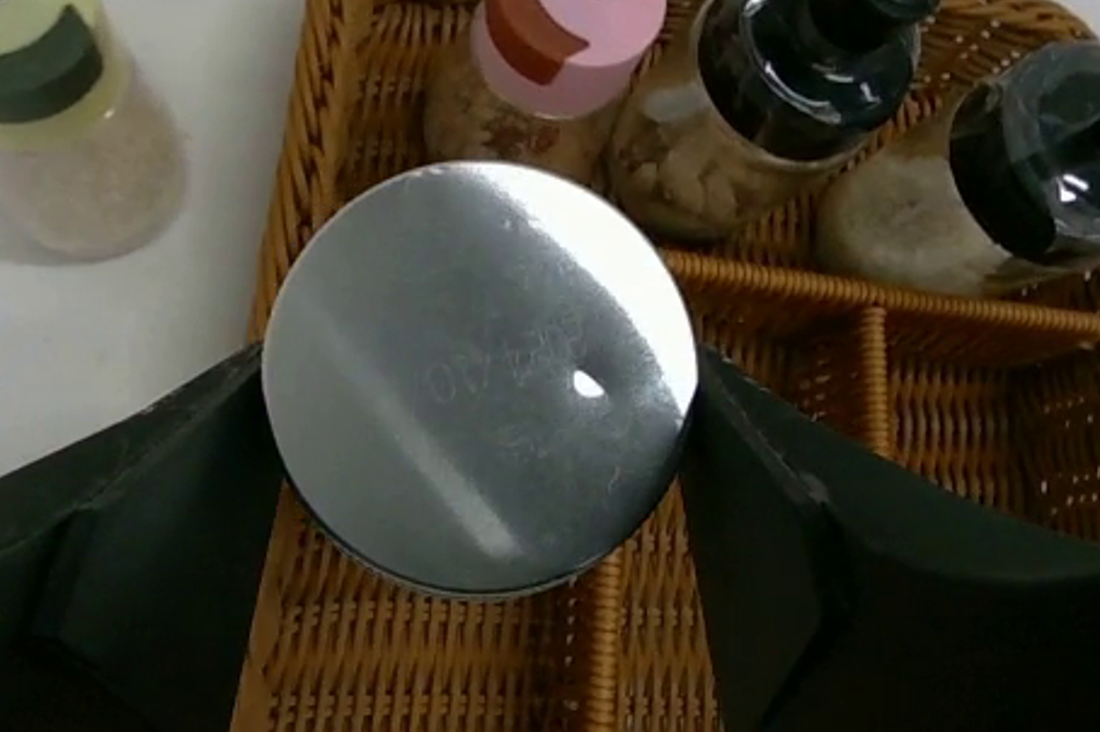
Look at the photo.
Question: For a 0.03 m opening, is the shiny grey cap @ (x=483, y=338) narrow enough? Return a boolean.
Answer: false

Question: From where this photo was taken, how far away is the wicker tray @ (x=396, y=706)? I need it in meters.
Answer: approximately 0.284 m

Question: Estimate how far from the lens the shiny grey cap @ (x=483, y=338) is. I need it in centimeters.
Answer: approximately 12.6 cm

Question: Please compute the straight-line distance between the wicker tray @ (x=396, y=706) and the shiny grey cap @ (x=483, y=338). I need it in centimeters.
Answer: approximately 20.3 cm

